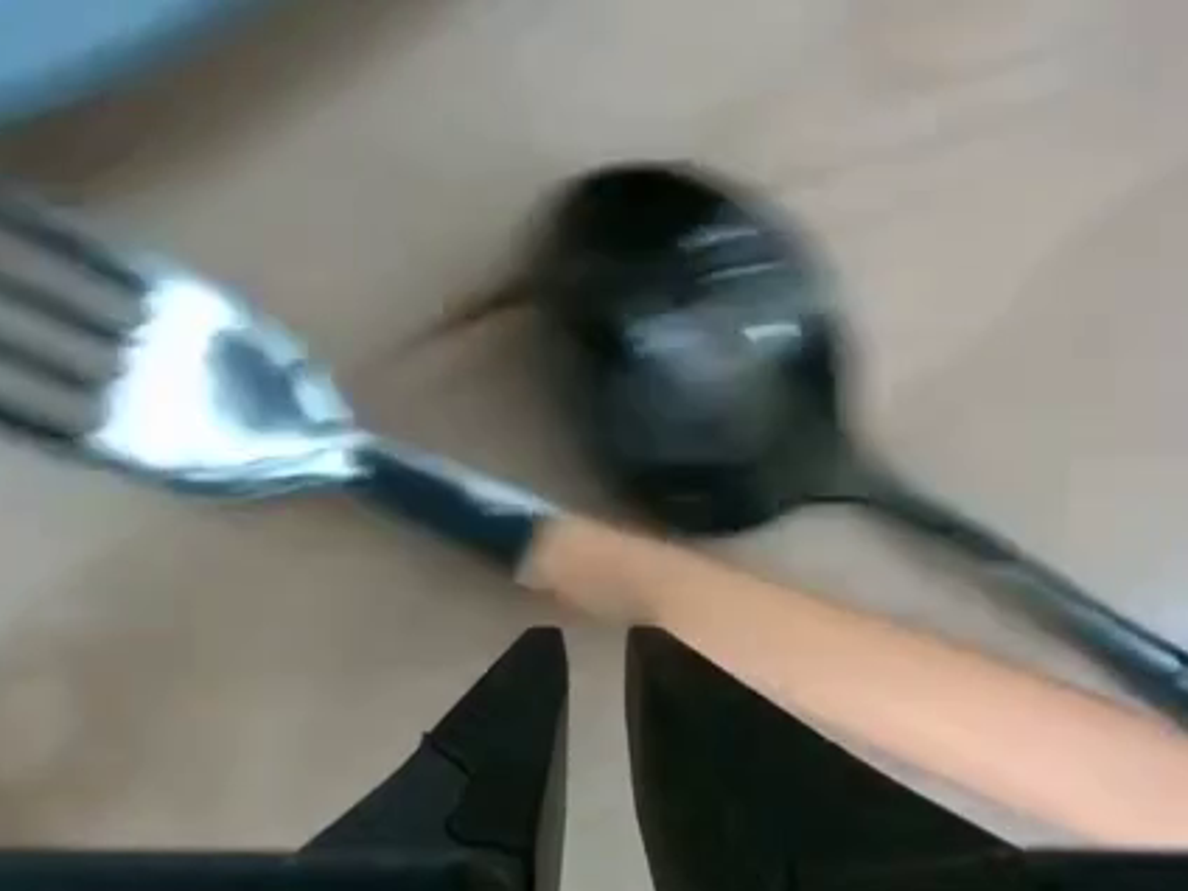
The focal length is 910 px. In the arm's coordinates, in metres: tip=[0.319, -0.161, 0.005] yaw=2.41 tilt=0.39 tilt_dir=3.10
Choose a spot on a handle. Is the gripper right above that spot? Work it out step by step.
Handle: pixel (1088, 766)
Spot straight below the gripper: (549, 651)
Offset right in the image ~ 0.073 m
Offset up in the image ~ -0.018 m
Image right, in the arm's axes = (cos(yaw), sin(yaw)) = (cos(2.41), sin(2.41)) = (-0.744, 0.668)
Image up, in the arm's axes = (-sin(yaw), cos(yaw)) = (-0.668, -0.744)
Move = offset right * image right + offset up * image up = 0.073 * (-0.744, 0.668) + (-0.018) * (-0.668, -0.744) = (-0.042, 0.062) m
Target = tip + move = (0.319, -0.161) + (-0.042, 0.062) = (0.277, -0.099) m
Distance to move = sqrt((-0.042)**2 + 0.062**2) = 0.075 m
Lined up (within 0.02 m)? 0.075 >= 0.02, so no
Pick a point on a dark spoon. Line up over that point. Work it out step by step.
Dark spoon: pixel (685, 284)
Spot straight below the gripper: (549, 651)
Offset right in the image ~ 0.012 m
Offset up in the image ~ 0.045 m
Image right, in the arm's axes = (cos(yaw), sin(yaw)) = (cos(2.41), sin(2.41)) = (-0.744, 0.668)
Image up, in the arm's axes = (-sin(yaw), cos(yaw)) = (-0.668, -0.744)
Move = offset right * image right + offset up * image up = 0.012 * (-0.744, 0.668) + 0.045 * (-0.668, -0.744) = (-0.039, -0.025) m
Target = tip + move = (0.319, -0.161) + (-0.039, -0.025) = (0.280, -0.186) m
Distance to move = sqrt((-0.039)**2 + (-0.025)**2) = 0.046 m
Lined up already (within 0.02 m)? 0.046 >= 0.02, so no
